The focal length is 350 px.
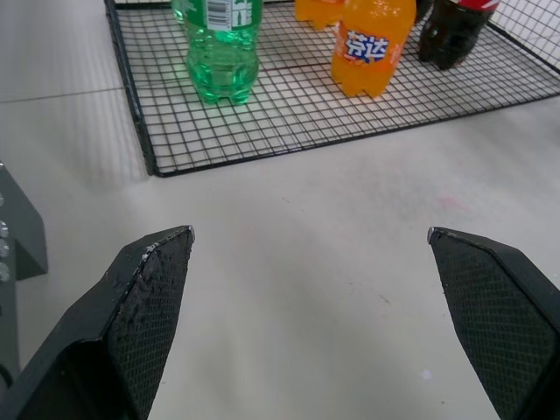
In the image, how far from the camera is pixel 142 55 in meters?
0.332

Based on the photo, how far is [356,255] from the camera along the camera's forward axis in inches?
8.77

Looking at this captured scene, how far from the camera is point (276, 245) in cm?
22.0

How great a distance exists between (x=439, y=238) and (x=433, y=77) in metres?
0.331

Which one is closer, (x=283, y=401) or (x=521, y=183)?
(x=283, y=401)

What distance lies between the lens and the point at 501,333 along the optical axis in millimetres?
70

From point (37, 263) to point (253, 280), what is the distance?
0.117m

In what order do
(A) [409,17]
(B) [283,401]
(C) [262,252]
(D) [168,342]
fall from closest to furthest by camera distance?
(D) [168,342] → (B) [283,401] → (C) [262,252] → (A) [409,17]

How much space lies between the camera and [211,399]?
0.530 feet

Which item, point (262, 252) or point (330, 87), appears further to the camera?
point (330, 87)

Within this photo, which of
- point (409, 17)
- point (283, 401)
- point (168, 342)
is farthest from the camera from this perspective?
point (409, 17)

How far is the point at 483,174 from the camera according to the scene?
11.16 inches

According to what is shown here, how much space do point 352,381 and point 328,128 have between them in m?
0.202

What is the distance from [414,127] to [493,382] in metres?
0.276

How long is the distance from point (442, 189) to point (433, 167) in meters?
0.024

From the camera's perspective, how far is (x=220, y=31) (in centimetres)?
24.8

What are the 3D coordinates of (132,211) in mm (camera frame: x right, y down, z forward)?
(-95, 0, 224)

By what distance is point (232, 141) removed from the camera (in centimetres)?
27.7

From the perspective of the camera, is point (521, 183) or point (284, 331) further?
point (521, 183)

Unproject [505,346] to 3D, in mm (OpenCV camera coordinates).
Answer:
(46, 27, 69)

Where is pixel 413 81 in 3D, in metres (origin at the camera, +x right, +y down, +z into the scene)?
(0.140, -0.136, 0.358)

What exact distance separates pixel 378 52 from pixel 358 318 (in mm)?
223

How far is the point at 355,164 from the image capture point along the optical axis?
0.902 ft
